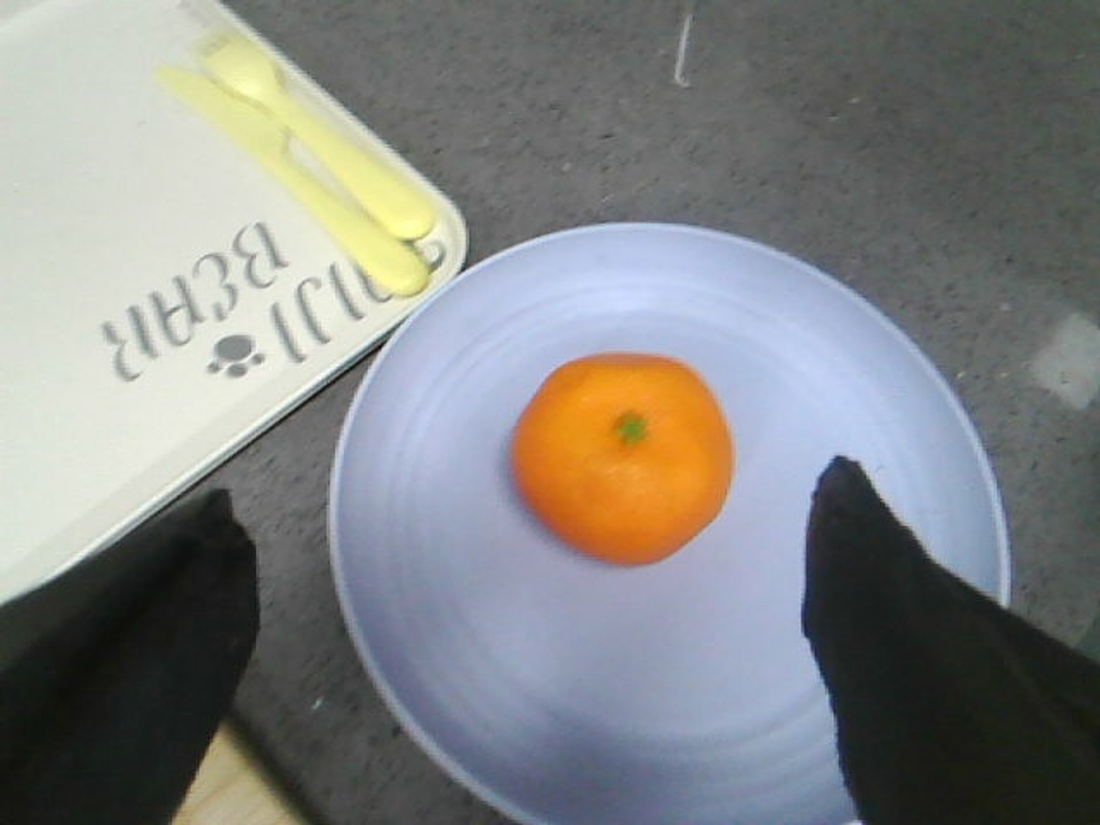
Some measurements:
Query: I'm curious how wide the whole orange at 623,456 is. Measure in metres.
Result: 0.072 m
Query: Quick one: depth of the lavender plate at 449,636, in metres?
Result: 0.287 m
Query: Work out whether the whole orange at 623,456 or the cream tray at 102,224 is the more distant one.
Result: the cream tray
